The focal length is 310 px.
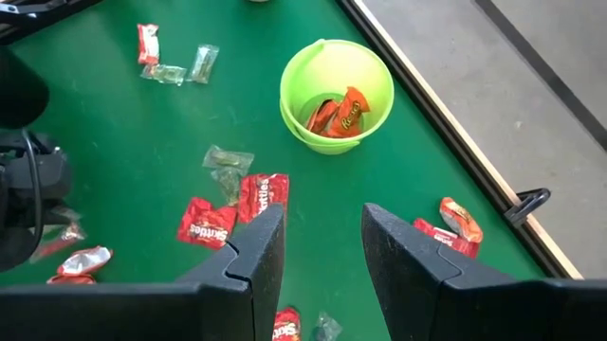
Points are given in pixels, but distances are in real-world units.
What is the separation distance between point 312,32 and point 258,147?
0.237m

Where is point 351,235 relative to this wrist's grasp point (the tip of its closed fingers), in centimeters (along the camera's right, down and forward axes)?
(6.5, 8.3, 35.6)

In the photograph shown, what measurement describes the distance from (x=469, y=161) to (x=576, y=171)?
4.191ft

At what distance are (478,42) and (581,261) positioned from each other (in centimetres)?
107.6

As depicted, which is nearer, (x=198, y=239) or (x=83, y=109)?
(x=198, y=239)

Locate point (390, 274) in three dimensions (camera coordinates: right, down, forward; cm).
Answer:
(2.4, 2.8, 8.2)

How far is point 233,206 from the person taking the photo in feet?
1.555

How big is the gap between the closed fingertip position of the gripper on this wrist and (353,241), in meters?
0.372

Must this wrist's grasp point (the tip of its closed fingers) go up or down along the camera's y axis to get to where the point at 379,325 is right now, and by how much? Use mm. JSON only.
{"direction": "down", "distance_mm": 203}

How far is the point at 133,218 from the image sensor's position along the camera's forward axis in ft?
1.567

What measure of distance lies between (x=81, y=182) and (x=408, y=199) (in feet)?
1.713

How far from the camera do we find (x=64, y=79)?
0.545 metres

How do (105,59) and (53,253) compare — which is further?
(105,59)

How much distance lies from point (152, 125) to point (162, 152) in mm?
52

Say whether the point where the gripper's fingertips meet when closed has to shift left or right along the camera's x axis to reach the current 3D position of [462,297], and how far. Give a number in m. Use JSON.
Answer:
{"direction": "right", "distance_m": 0.017}

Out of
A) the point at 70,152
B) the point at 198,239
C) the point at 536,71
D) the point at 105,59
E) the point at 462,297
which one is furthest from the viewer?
the point at 536,71

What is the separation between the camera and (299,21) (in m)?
0.565

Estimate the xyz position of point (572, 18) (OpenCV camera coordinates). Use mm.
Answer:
(1374, -755, 1549)

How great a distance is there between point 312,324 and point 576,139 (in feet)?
5.210

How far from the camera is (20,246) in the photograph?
0.358 meters

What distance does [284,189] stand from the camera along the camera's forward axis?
0.480 m

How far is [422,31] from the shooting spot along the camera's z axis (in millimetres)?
1538

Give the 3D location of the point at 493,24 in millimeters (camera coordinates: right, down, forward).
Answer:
(976, -728, 1548)

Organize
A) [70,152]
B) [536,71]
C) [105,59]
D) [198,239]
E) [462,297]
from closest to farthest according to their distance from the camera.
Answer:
[462,297], [198,239], [70,152], [105,59], [536,71]

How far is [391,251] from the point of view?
0.080 meters

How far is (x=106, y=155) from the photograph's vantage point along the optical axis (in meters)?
0.506

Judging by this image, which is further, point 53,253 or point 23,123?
point 23,123
